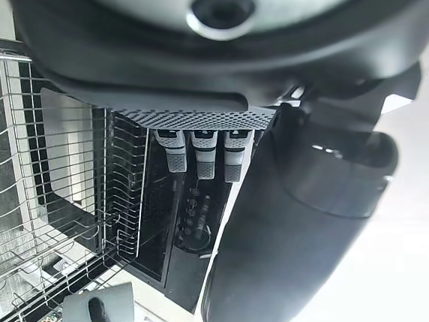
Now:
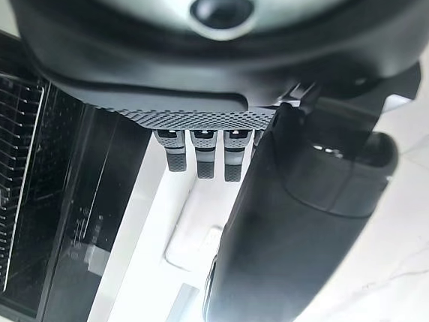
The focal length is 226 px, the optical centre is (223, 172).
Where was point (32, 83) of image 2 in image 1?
hidden
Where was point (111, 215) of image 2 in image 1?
[213, 195]
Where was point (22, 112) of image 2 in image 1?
hidden
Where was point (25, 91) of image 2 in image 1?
hidden
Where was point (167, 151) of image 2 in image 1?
on the gripper
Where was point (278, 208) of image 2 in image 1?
on the gripper
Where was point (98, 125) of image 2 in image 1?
hidden
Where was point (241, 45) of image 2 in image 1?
on the gripper
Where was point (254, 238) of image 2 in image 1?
on the gripper
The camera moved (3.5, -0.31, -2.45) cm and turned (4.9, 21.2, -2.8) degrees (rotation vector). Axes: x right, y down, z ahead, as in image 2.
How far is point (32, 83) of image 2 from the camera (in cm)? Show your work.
In image 1: hidden, so can't triangulate
Depth by eye ≈ 37.1 cm
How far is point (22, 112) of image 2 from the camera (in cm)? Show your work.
In image 1: hidden, so can't triangulate
Depth by eye ≈ 38.1 cm
